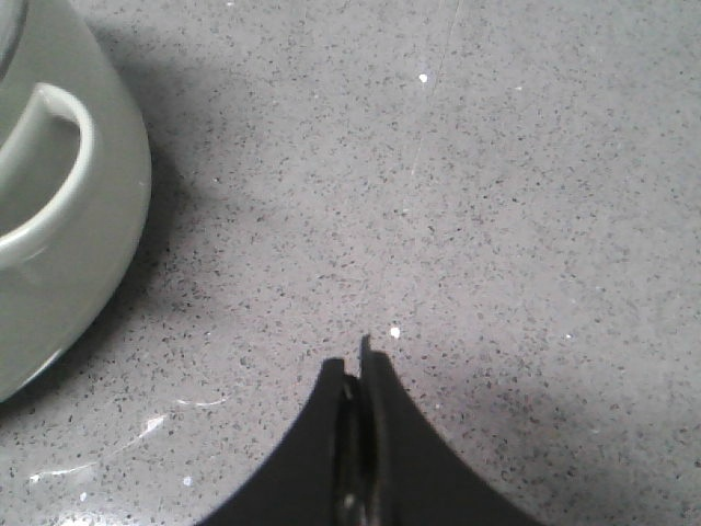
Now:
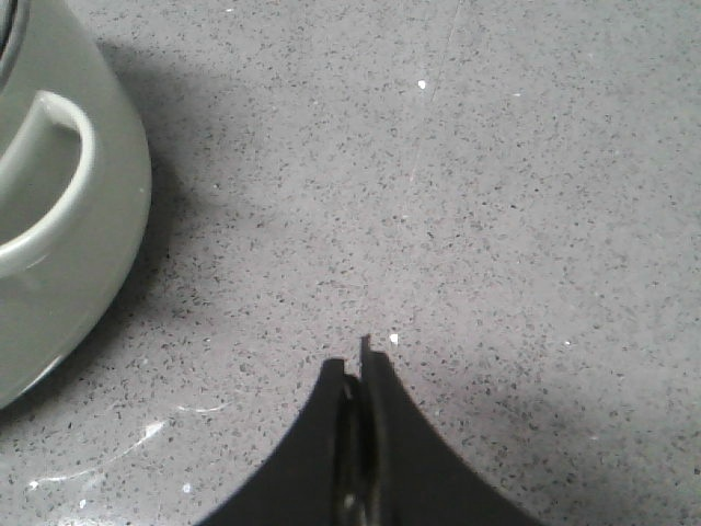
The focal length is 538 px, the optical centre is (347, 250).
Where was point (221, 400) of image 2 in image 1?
[222, 393]
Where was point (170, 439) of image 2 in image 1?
[170, 433]
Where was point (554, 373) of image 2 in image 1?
[555, 366]
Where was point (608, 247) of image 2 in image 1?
[610, 240]
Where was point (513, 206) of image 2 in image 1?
[514, 200]
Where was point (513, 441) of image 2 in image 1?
[513, 434]
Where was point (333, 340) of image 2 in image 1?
[334, 333]
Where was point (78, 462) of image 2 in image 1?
[78, 456]
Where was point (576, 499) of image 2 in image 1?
[577, 492]
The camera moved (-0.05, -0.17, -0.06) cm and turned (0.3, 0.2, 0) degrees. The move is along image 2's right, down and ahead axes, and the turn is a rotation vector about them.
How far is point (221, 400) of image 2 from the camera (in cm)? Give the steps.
Same point in image 1: (222, 393)
Lens distortion: small
With the camera's turn undone = (222, 393) rotated by (-0.3, -0.2, 0) degrees = (220, 396)
Disparity in y = 396 − 400 = -4 px, too small to triangulate
Estimated depth ≈ 26.1 cm
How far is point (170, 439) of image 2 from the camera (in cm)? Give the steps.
Same point in image 1: (170, 433)
Lens distortion: small
With the camera's turn undone = (170, 433) rotated by (-0.3, -0.2, 0) degrees = (168, 436)
Disparity in y = 436 − 439 = -3 px, too small to triangulate
Estimated depth ≈ 25.3 cm
